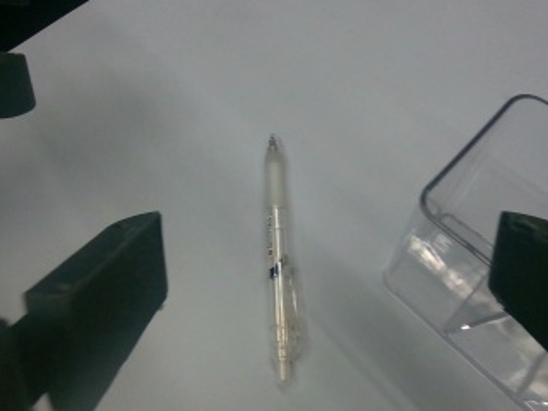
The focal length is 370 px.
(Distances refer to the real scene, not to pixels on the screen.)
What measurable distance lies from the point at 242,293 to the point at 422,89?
0.18 metres

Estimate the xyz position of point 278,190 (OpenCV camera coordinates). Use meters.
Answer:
(0.003, -0.009, 0.231)

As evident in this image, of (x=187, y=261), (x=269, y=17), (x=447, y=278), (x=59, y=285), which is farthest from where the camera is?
(x=269, y=17)

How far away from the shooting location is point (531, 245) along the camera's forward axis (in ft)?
0.25

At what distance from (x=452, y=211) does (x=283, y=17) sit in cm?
19.8

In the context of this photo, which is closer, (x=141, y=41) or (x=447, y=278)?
(x=447, y=278)

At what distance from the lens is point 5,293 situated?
0.23m

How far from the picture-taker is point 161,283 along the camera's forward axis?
92 mm

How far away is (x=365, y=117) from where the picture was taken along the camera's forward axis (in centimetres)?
24.5

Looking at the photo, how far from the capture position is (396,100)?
0.809ft

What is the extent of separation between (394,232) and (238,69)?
0.17 metres

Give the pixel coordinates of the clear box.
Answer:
[454,271]

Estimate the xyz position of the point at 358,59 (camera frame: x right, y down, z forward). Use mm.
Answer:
(62, -106, 265)

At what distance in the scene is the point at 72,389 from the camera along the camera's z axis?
6.2 centimetres

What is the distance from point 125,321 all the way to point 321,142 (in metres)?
0.19

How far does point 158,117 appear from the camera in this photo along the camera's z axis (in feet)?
0.89

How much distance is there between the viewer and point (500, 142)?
0.417 feet

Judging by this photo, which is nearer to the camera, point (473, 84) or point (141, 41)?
point (473, 84)
